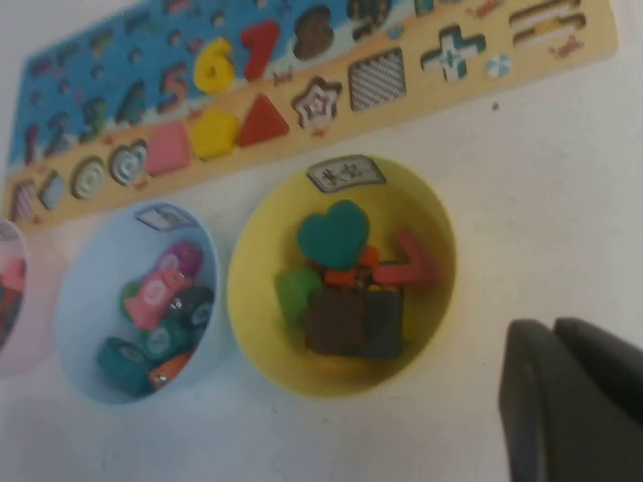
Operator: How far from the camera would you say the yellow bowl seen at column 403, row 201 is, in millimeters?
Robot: 328 mm
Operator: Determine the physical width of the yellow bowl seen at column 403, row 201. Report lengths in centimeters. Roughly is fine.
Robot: 13 cm
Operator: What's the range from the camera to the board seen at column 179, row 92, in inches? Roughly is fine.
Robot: 19 in
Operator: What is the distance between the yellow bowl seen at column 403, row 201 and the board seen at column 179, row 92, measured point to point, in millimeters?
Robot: 229 mm
